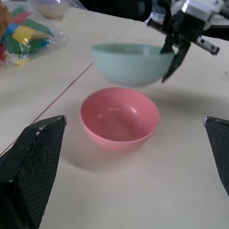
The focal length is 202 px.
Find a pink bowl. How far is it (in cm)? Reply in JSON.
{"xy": [119, 118], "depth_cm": 36.0}
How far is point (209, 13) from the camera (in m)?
0.281
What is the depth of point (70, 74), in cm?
45.8
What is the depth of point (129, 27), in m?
0.715
